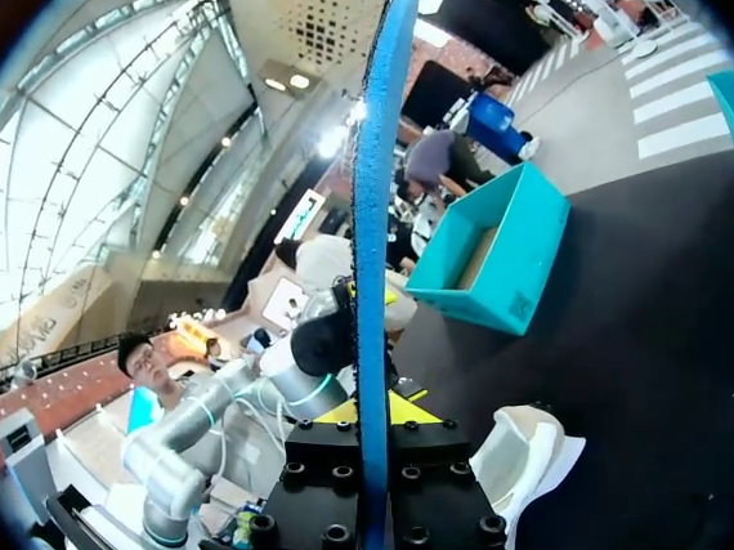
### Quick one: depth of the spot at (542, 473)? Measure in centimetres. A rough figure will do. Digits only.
17

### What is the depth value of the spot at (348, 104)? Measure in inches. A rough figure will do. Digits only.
222

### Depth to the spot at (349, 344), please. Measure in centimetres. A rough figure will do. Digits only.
31

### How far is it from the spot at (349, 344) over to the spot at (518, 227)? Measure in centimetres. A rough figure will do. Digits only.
34

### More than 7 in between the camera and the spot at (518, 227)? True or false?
True.

